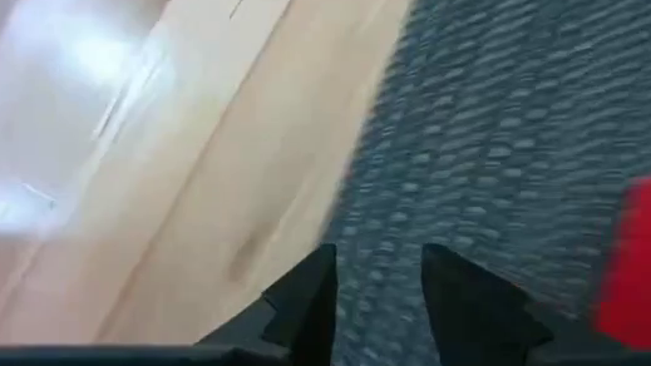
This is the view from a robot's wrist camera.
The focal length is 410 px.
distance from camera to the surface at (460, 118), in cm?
Approximately 14 cm.
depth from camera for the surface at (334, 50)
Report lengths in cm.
15 cm or so.
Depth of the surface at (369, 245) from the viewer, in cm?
Around 14 cm.
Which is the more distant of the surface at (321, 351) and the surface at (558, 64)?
The surface at (558, 64) is the more distant one.
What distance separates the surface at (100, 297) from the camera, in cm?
I'd estimate 16 cm.
